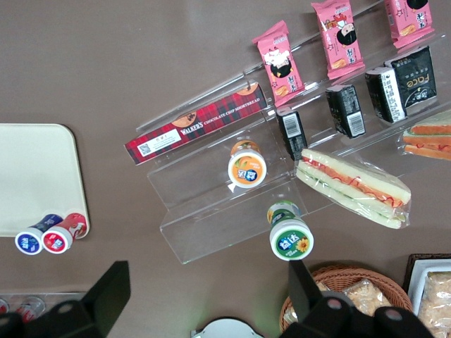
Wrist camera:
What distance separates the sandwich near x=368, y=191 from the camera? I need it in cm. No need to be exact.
33

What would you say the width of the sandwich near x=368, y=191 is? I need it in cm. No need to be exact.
6

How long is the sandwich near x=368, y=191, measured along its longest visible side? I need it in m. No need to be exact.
0.14

